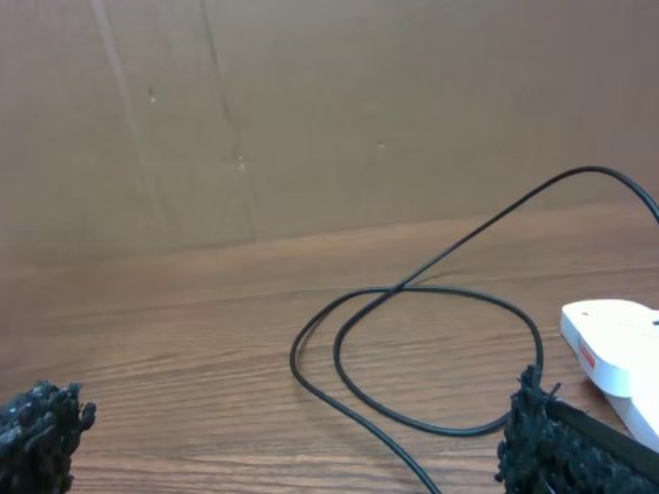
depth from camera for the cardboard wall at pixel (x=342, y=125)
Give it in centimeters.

58.7 centimeters

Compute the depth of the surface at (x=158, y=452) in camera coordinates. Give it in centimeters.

32.8 centimeters

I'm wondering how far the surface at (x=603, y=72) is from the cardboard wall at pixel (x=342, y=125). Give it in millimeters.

313 millimeters

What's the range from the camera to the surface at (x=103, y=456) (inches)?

13.0 inches

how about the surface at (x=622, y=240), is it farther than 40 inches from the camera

no

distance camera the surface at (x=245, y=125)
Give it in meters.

0.593 meters

